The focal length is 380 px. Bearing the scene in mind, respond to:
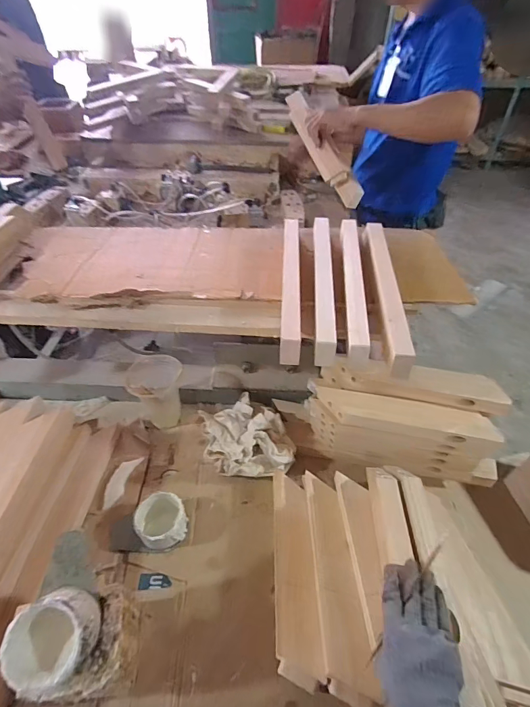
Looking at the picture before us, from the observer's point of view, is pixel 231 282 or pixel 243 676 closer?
pixel 243 676

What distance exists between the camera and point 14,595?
22.47 inches

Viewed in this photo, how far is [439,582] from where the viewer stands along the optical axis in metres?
0.46

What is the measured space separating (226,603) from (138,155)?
169.7 cm

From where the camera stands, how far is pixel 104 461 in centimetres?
74.2

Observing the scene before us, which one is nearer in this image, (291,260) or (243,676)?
(243,676)

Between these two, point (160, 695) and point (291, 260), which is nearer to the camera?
point (160, 695)

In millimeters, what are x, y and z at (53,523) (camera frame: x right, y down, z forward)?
(-363, 292, 649)

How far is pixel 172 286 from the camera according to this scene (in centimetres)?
74.7

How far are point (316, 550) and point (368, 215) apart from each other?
3.365 ft

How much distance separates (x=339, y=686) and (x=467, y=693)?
15.5 cm

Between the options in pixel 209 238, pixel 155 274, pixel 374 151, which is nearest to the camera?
pixel 155 274

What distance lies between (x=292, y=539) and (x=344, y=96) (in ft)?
7.73

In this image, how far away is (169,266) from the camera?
0.80 m

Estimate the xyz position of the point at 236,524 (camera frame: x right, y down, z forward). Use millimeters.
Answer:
(-50, 307, 678)

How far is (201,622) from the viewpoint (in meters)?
0.57

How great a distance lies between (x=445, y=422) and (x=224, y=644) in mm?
493

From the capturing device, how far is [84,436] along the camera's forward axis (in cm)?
72.2

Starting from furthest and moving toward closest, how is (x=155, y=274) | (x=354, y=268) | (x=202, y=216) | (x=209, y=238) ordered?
(x=202, y=216)
(x=209, y=238)
(x=155, y=274)
(x=354, y=268)

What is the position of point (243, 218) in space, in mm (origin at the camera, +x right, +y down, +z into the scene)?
(-73, -449, 1259)

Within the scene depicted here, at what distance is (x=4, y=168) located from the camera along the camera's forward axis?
1571 mm

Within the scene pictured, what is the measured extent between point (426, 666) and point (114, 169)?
5.667 feet

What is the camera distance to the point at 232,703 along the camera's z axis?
51.7cm
